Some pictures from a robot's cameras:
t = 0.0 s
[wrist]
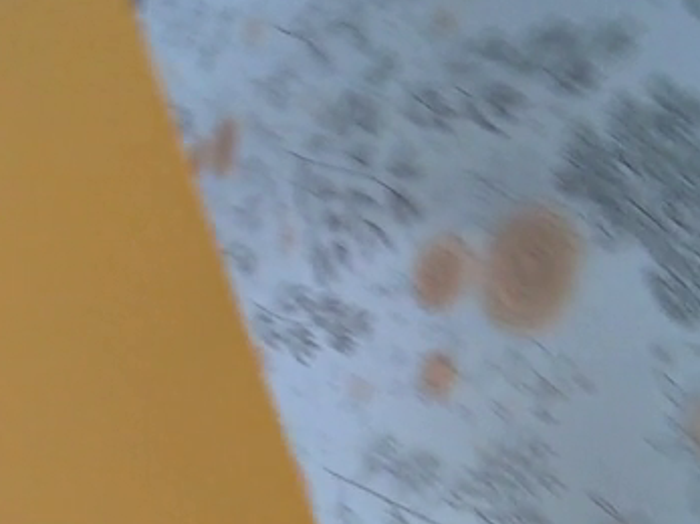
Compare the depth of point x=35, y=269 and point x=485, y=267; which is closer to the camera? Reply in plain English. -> In the depth comparison of point x=35, y=269 and point x=485, y=267, the closer one is point x=35, y=269.
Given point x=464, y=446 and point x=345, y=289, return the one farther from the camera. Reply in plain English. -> Of point x=464, y=446 and point x=345, y=289, the one farther from the camera is point x=345, y=289.
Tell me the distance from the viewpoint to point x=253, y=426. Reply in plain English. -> Looking through the camera, point x=253, y=426 is about 13.4 centimeters away.
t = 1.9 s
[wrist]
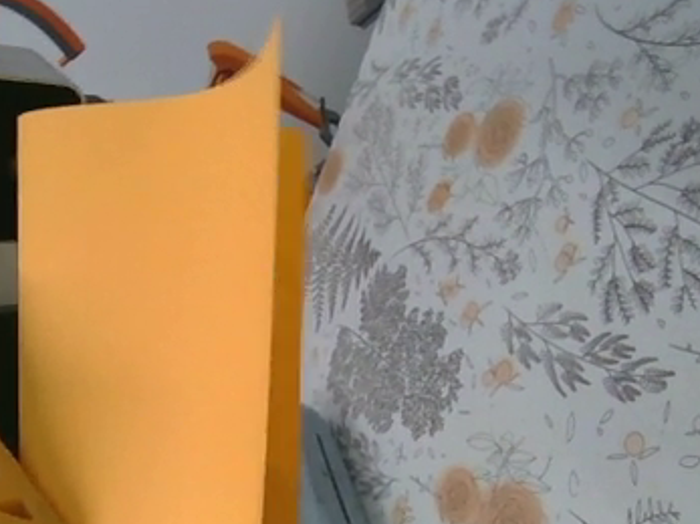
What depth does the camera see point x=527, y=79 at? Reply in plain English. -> Looking through the camera, point x=527, y=79 is about 46.1 centimeters away.
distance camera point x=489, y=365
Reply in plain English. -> By my estimate, point x=489, y=365 is 41.4 centimeters from the camera.
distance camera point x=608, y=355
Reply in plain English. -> Seen from the camera, point x=608, y=355 lies at a depth of 34.8 centimeters.
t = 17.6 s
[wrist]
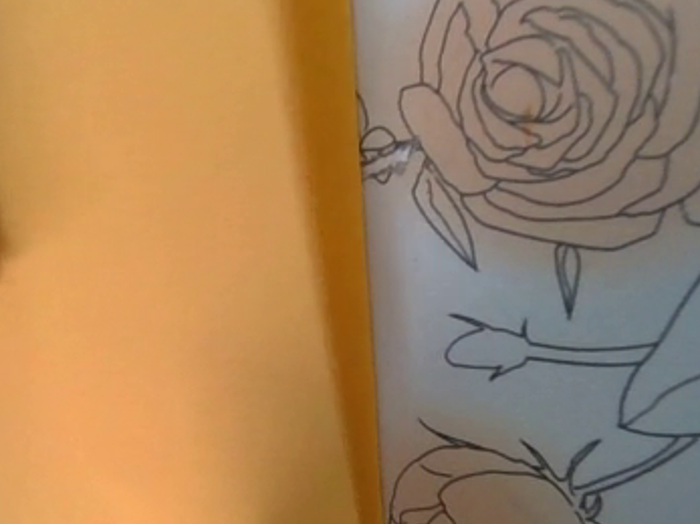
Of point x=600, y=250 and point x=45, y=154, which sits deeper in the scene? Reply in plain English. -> When point x=600, y=250 and point x=45, y=154 are compared by camera distance, the farther is point x=45, y=154.
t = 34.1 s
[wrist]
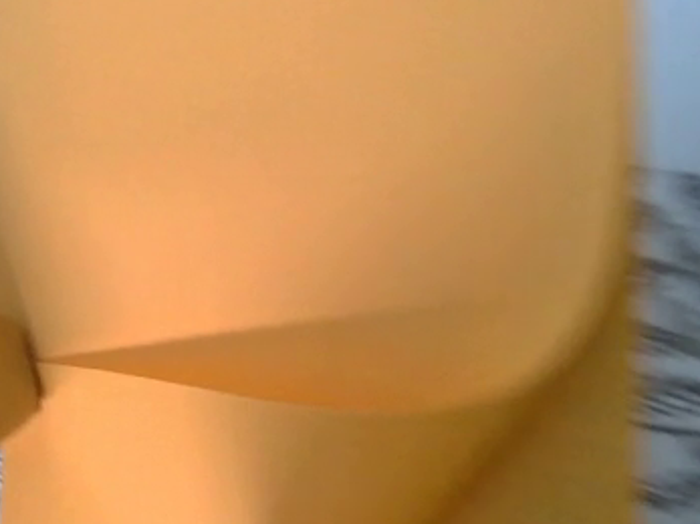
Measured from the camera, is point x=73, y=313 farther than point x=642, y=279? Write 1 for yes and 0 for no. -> 1
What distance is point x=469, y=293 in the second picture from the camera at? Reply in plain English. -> Relative to the camera, point x=469, y=293 in the second picture sits at a depth of 44.9 centimeters.
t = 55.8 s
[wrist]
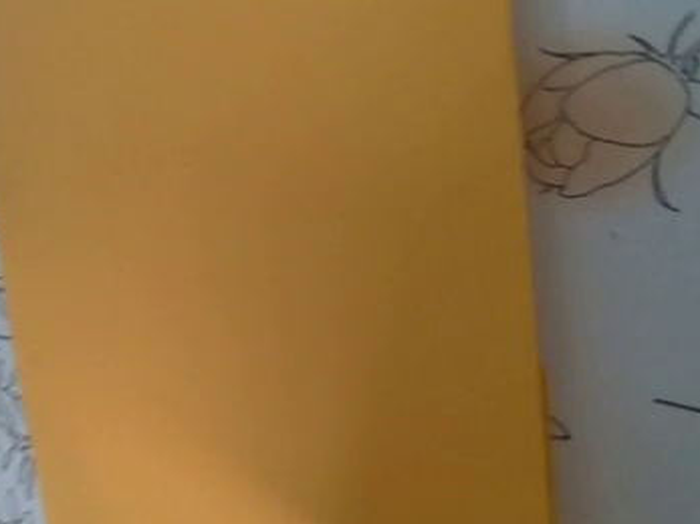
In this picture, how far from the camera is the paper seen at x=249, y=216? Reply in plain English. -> Measured from the camera, the paper seen at x=249, y=216 is 12.0 centimeters away.
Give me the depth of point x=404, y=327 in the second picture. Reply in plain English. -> By my estimate, point x=404, y=327 in the second picture is 49.4 centimeters from the camera.
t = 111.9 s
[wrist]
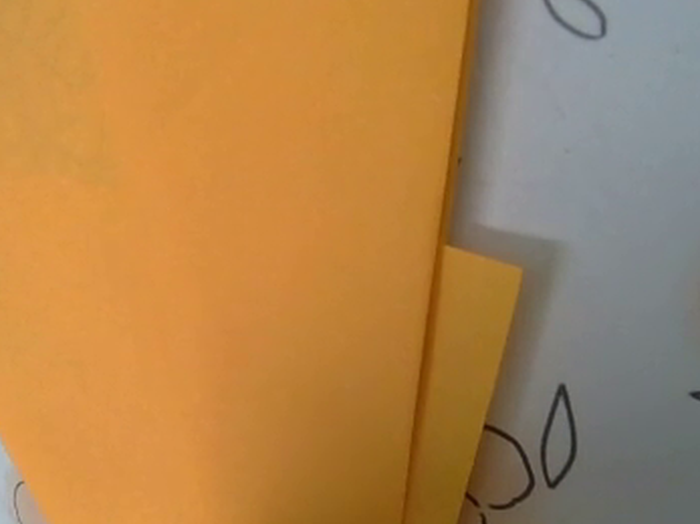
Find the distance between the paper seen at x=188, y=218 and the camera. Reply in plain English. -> The paper seen at x=188, y=218 is at a depth of 8.4 centimeters.
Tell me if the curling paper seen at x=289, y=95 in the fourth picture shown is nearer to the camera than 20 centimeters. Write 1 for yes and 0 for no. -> 1
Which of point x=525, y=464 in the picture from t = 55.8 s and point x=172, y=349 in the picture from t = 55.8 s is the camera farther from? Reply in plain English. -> Between point x=525, y=464 in the picture from t = 55.8 s and point x=172, y=349 in the picture from t = 55.8 s, the one lying at greater depth is point x=172, y=349 in the picture from t = 55.8 s.
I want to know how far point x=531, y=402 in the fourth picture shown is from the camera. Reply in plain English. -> The camera is separated from point x=531, y=402 in the fourth picture shown by 6.9 centimeters.
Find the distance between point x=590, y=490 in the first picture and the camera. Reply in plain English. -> Point x=590, y=490 in the first picture has a depth from the camera of 23.0 centimeters.
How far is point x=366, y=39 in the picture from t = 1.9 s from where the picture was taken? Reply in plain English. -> Point x=366, y=39 in the picture from t = 1.9 s has a depth from the camera of 75.1 centimeters.
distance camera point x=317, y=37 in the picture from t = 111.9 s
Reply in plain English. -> By my estimate, point x=317, y=37 in the picture from t = 111.9 s is 7.4 centimeters from the camera.
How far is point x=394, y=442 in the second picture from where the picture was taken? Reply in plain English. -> By my estimate, point x=394, y=442 in the second picture is 46.7 centimeters from the camera.
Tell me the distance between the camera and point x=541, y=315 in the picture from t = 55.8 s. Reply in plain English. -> From where the picture was taken, point x=541, y=315 in the picture from t = 55.8 s is about 10.4 centimeters away.
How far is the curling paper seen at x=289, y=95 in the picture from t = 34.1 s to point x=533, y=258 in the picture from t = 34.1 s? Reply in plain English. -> Measured point to point, the curling paper seen at x=289, y=95 in the picture from t = 34.1 s and point x=533, y=258 in the picture from t = 34.1 s are 3.0 centimeters apart.
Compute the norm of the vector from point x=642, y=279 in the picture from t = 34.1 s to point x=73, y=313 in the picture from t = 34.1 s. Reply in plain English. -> In the real scene, point x=642, y=279 in the picture from t = 34.1 s and point x=73, y=313 in the picture from t = 34.1 s are separated by 7.5 centimeters, point to point.
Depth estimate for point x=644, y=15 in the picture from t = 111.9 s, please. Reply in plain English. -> The range from the camera to point x=644, y=15 in the picture from t = 111.9 s is 6.7 centimeters.
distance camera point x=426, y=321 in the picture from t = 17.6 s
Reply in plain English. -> From where the picture was taken, point x=426, y=321 in the picture from t = 17.6 s is about 7.5 centimeters away.
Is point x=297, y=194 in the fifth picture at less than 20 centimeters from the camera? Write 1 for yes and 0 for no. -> 1
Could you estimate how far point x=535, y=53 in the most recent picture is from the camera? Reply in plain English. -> Point x=535, y=53 in the most recent picture is at a depth of 7.1 centimeters.
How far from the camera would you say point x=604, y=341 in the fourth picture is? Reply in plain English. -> The distance from the camera to point x=604, y=341 in the fourth picture is 6.5 centimeters.
